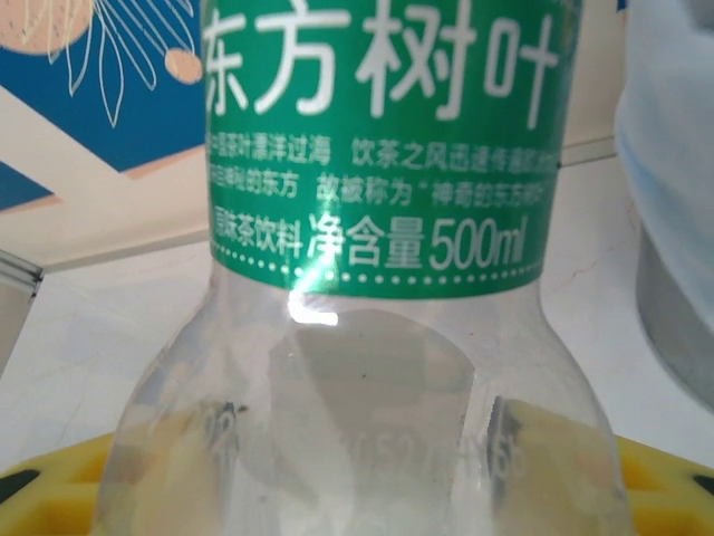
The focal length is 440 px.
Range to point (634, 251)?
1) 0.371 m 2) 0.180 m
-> 1)
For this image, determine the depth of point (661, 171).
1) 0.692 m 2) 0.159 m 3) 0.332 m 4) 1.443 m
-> 2)
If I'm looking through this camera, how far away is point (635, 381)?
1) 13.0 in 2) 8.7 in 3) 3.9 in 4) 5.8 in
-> 1)
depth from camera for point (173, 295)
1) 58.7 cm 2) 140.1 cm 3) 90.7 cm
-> 1)
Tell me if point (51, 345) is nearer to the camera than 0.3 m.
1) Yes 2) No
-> 2)
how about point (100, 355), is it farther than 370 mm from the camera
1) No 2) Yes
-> 2)
